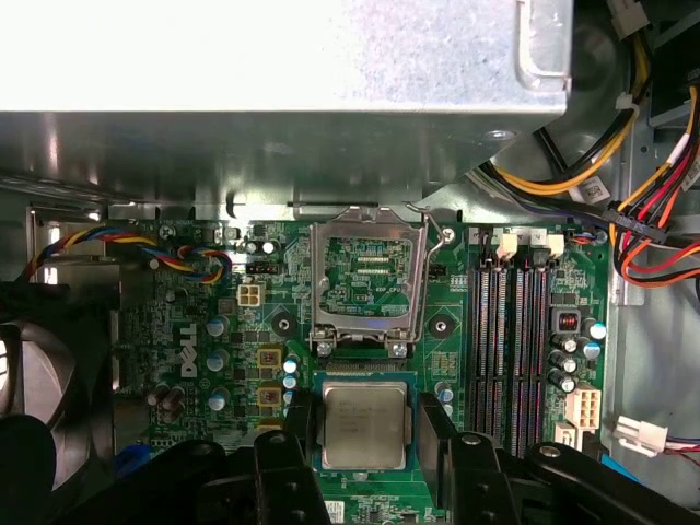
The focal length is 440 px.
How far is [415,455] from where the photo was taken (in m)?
0.16

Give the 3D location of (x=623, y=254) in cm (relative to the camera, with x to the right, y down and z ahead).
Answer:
(11.5, -0.7, 18.0)

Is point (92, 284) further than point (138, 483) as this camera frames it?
Yes

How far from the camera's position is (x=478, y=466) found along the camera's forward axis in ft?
0.31

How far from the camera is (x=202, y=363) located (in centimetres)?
20.9

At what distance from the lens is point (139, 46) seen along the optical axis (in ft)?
0.20

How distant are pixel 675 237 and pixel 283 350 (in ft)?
0.61

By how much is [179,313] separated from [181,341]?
14mm

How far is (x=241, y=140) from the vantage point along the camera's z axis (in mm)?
83

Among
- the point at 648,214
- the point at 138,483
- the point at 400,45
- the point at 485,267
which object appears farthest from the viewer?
the point at 485,267

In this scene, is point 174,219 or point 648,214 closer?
point 648,214

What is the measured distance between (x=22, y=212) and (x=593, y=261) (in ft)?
0.80

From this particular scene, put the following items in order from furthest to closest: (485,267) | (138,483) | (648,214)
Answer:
1. (485,267)
2. (648,214)
3. (138,483)

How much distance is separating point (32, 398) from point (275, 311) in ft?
0.33

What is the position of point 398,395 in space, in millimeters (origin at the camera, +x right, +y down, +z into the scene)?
(18, 45, 156)

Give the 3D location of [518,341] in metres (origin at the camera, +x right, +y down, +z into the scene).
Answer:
(0.080, 0.033, 0.203)

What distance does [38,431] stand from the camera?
0.404ft

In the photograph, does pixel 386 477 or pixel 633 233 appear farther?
pixel 386 477

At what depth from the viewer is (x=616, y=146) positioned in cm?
15.3

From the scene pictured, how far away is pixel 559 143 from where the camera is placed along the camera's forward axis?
213 millimetres

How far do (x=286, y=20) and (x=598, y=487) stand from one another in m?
0.10

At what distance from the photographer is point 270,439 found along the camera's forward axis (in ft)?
0.36

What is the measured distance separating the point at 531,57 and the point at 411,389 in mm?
122
